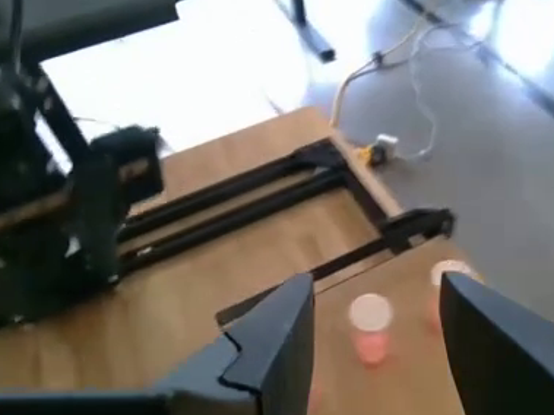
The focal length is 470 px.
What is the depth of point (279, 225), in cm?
61.0
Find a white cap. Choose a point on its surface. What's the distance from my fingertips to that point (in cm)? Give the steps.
Where the fingertips would meet: pixel (385, 289), depth ≈ 10.9 cm
White cap: pixel (370, 309), depth ≈ 30.1 cm
Forward = object depth - fingertip depth = 30.1 - 10.9 = 19.2 cm
Right of the fingertips ≈ 0.9 cm
Down from the fingertips ≈ 4.5 cm
Total distance = sqrt(forward^2 + right^2 + down^2) = sqrt(19.2^2 + 0.9^2 + 4.5^2) = 19.7 cm
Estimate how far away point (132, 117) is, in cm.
214.2
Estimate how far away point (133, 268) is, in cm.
57.2
